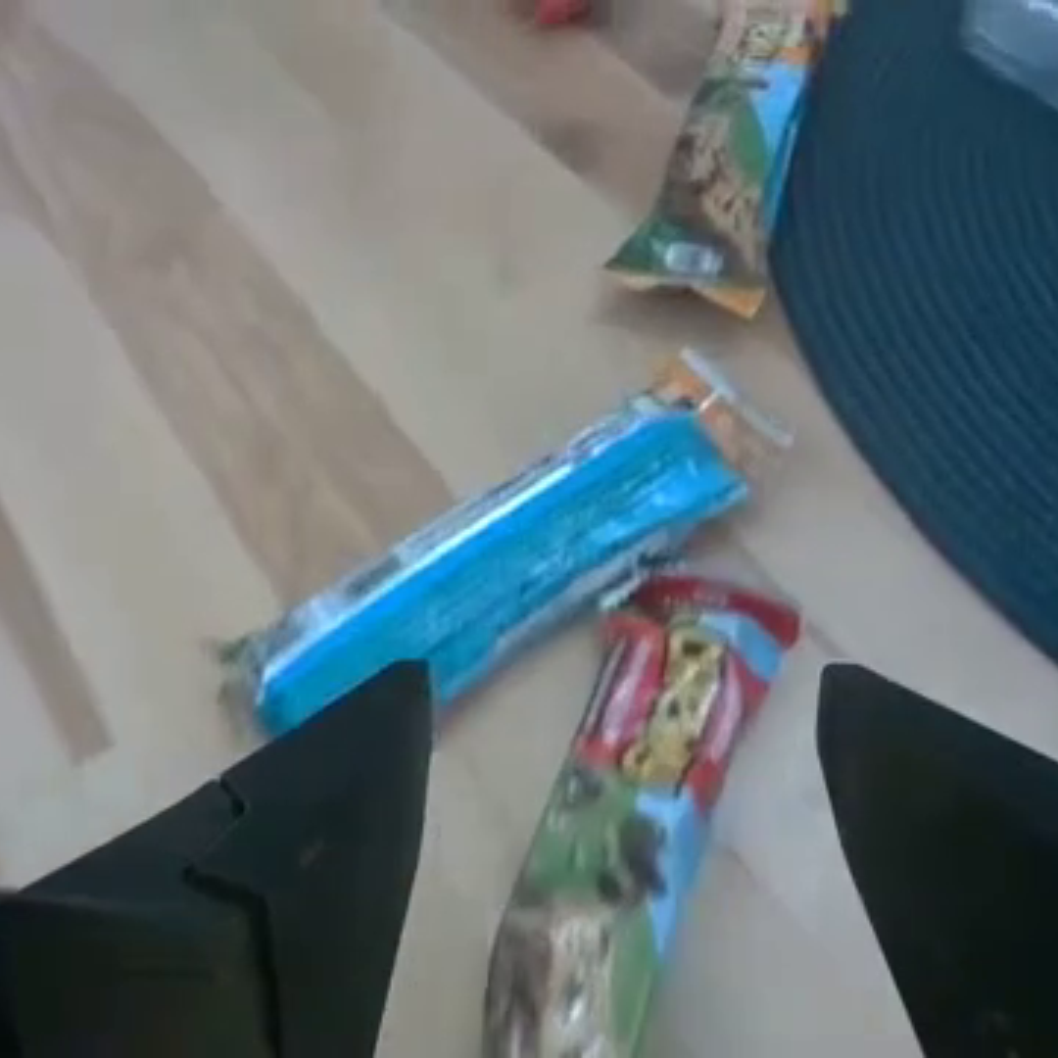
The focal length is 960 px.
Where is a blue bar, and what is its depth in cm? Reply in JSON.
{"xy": [489, 559], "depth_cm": 19.5}
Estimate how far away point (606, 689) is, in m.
0.18
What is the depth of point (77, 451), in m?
0.24
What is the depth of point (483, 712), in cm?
19.5
